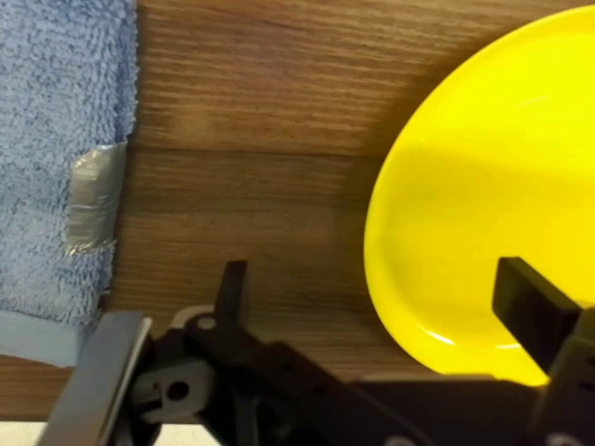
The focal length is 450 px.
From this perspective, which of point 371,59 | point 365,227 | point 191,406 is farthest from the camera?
point 365,227

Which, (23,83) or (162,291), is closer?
(23,83)

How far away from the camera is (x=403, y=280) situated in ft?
0.755

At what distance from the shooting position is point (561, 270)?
237 millimetres

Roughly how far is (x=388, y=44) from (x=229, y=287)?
0.401 feet

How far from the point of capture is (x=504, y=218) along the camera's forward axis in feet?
0.731

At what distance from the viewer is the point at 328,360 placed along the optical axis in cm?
24.9

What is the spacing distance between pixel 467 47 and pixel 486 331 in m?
0.147

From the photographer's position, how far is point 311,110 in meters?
0.195

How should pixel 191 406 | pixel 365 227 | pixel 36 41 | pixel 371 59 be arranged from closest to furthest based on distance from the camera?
pixel 191 406, pixel 36 41, pixel 371 59, pixel 365 227

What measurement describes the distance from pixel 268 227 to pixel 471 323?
0.401 ft

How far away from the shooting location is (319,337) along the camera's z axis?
24.3 cm

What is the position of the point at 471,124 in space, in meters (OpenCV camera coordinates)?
(0.078, -0.044, 0.203)

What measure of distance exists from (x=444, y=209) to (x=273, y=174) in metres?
0.084

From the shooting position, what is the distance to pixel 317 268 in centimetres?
22.6

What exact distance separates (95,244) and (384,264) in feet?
0.434

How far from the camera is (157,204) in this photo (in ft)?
0.669

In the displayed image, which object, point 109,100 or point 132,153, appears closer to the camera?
point 109,100

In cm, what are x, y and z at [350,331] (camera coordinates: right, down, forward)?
(2.8, 5.8, 24.3)

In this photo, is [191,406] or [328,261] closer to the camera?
[191,406]

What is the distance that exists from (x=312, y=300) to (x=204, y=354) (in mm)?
136

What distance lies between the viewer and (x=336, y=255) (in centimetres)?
22.5

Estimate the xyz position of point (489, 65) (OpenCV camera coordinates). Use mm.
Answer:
(80, -66, 191)
